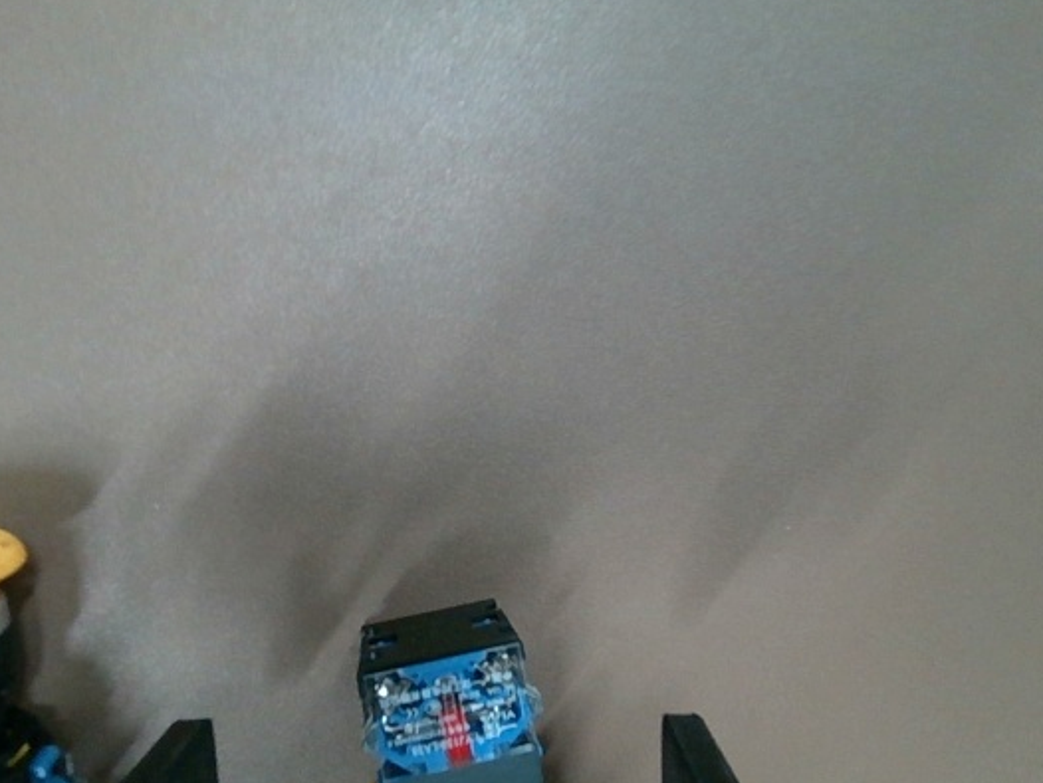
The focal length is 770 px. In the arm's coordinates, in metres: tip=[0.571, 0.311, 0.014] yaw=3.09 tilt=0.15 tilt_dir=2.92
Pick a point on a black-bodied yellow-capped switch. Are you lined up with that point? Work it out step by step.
Black-bodied yellow-capped switch: at (451, 742)
Where the gripper would land: (439, 732)
Offset right in the image ≈ 0.002 m
Offset up in the image ≈ 0.002 m
Image right, in the arm's axes = (cos(yaw), sin(yaw)) = (cos(3.09), sin(3.09)) = (-0.999, 0.052)
Image up, in the arm's axes = (-sin(yaw), cos(yaw)) = (-0.052, -0.999)
Move = offset right * image right + offset up * image up = 0.002 * (-0.999, 0.052) + 0.002 * (-0.052, -0.999) = (-0.002, -0.002) m
Target = tip + move = (0.571, 0.311) + (-0.002, -0.002) = (0.569, 0.309) m
Length of the move = sqrt((-0.002)^2 + (-0.002)^2) = 0.003 m
Lined up (within 0.02 m)? 0.003 < 0.02, so yes
